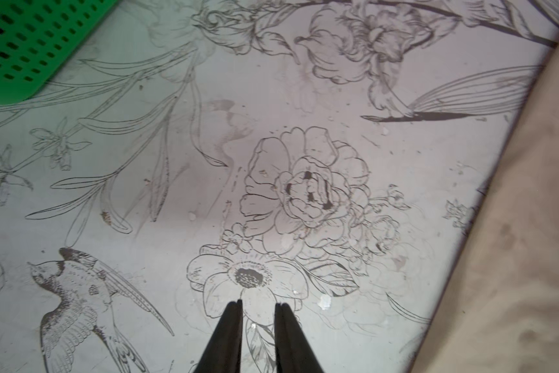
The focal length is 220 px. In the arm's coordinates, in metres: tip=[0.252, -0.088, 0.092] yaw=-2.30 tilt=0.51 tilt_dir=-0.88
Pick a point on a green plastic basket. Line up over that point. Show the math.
Green plastic basket: at (8, 50)
Spot straight below the gripper: (251, 260)
Offset right in the picture ≈ -0.145 m
Offset up in the picture ≈ 0.131 m
Picture right, in the arm's axes = (cos(yaw), sin(yaw)) = (cos(-2.30), sin(-2.30)) = (-0.666, -0.746)
Picture up, in the arm's axes = (-sin(yaw), cos(yaw)) = (0.746, -0.666)
Move = offset right × picture right + offset up × picture up = -0.145 × (-0.666, -0.746) + 0.131 × (0.746, -0.666) = (0.194, 0.021) m
Target = tip + move = (0.252, -0.088) + (0.194, 0.021) = (0.446, -0.067) m
Length of the move = √(0.194² + 0.021²) = 0.195 m
Lined up before moving (within 0.02 m)? 0.195 ≥ 0.02, so no
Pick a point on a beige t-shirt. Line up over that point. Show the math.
Beige t-shirt: at (513, 253)
Spot straight below the gripper: (251, 260)
Offset right in the picture ≈ 0.220 m
Offset up in the picture ≈ 0.002 m
Picture right, in the arm's axes = (cos(yaw), sin(yaw)) = (cos(-2.30), sin(-2.30)) = (-0.666, -0.746)
Picture up, in the arm's axes = (-sin(yaw), cos(yaw)) = (0.746, -0.666)
Move = offset right × picture right + offset up × picture up = 0.220 × (-0.666, -0.746) + 0.002 × (0.746, -0.666) = (-0.145, -0.165) m
Target = tip + move = (0.252, -0.088) + (-0.145, -0.165) = (0.107, -0.253) m
Length of the move = √((-0.145)² + (-0.165)²) = 0.220 m
Lined up before moving (within 0.02 m)? 0.220 ≥ 0.02, so no
